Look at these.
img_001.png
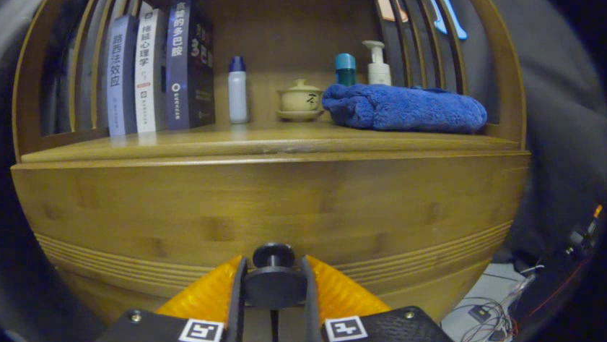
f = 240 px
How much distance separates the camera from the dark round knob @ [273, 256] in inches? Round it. about 6 inches
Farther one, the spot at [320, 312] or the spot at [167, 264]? the spot at [167, 264]
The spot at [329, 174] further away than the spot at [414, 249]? no
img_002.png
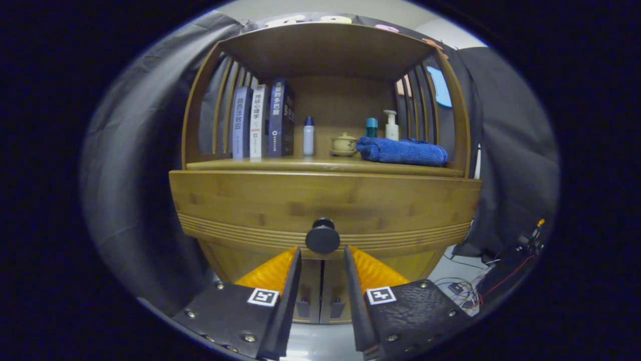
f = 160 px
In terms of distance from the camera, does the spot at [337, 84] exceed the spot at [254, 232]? yes
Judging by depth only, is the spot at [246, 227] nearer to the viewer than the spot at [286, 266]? no
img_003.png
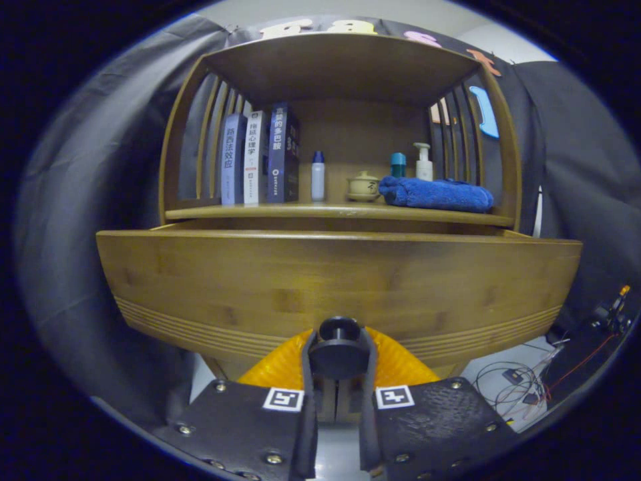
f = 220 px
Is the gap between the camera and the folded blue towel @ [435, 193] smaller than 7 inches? no
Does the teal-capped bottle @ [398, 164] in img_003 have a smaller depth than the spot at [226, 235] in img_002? no
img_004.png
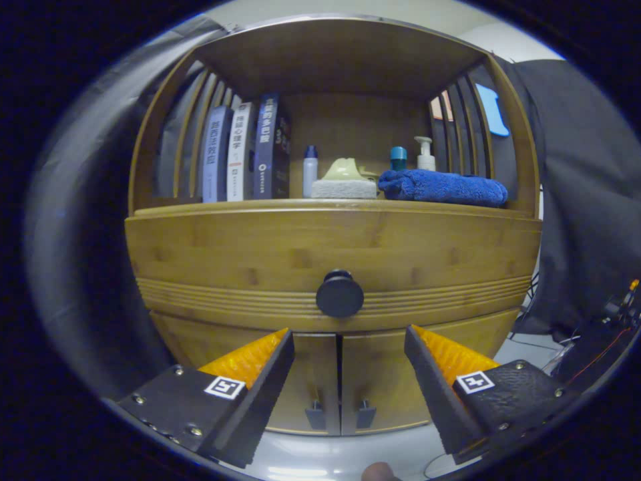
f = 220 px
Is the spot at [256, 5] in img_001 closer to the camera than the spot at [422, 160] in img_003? yes
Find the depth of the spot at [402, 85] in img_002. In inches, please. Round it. about 18 inches
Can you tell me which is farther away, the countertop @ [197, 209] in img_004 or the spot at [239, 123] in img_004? the spot at [239, 123] in img_004
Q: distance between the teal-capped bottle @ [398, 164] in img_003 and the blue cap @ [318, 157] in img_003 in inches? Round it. about 8 inches
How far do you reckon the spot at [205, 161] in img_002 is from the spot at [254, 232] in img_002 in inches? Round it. about 9 inches
